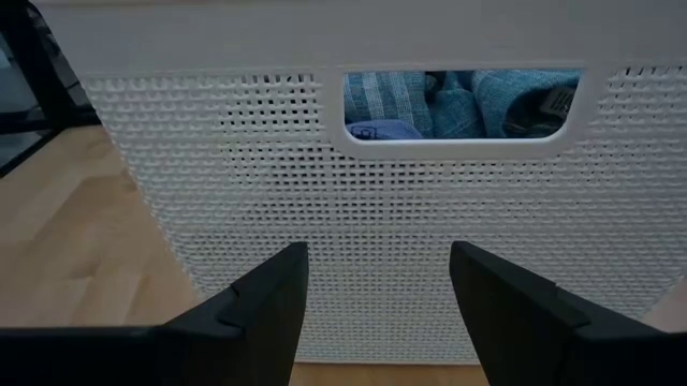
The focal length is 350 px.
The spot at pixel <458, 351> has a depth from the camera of 8.4 in.
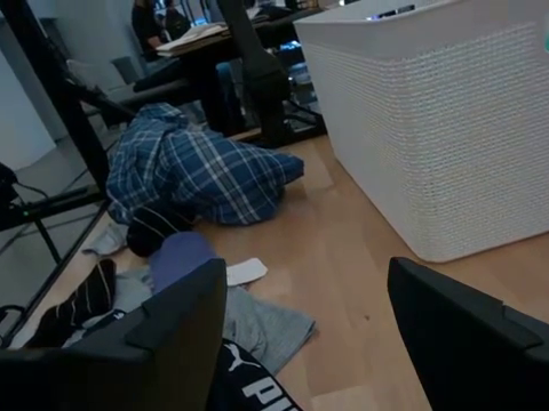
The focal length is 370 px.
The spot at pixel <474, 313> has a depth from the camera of 2.7 in.
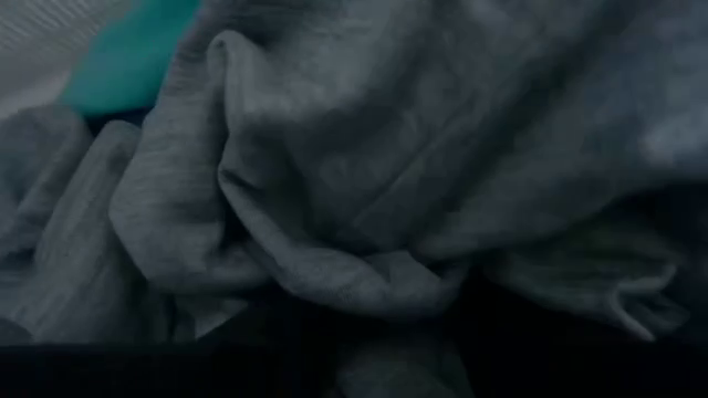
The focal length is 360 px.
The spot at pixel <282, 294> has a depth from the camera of 2.9 in.
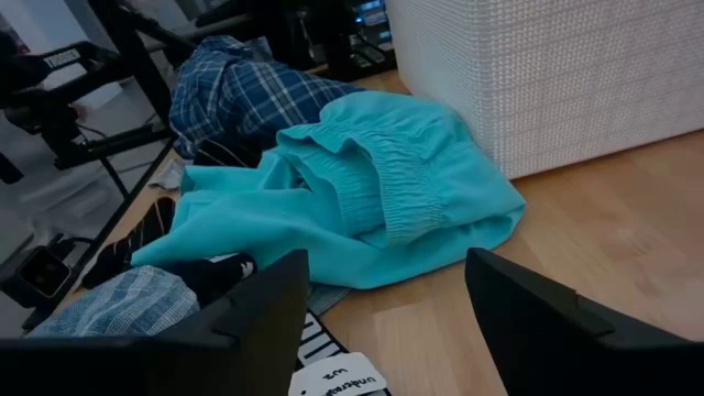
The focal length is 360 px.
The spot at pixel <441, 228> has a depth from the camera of 11.2 in.
